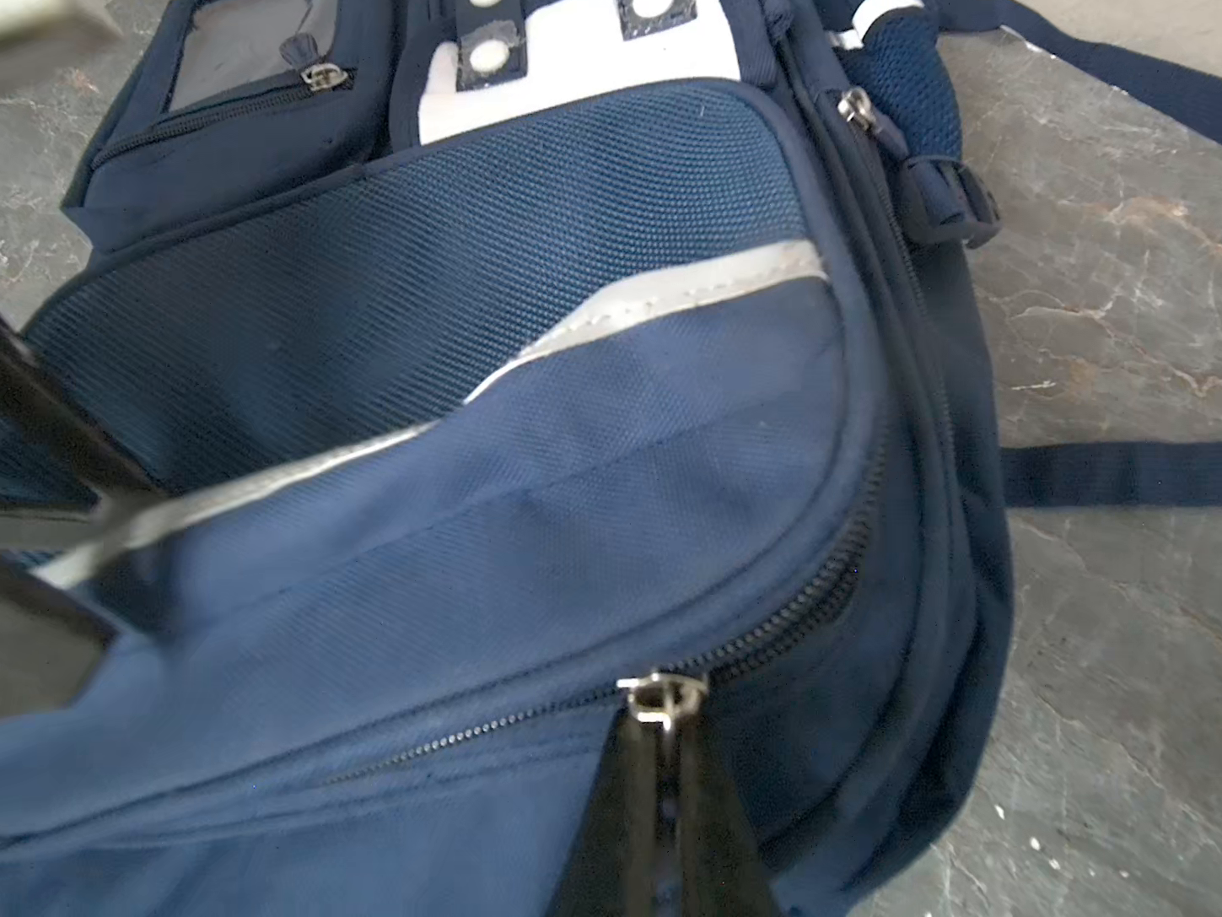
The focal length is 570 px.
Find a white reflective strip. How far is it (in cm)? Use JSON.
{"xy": [659, 293], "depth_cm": 12.7}
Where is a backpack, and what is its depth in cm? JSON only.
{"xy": [463, 718], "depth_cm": 10.1}
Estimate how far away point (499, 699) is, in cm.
10.0
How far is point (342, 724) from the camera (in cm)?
10.3
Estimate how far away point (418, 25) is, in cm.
21.2
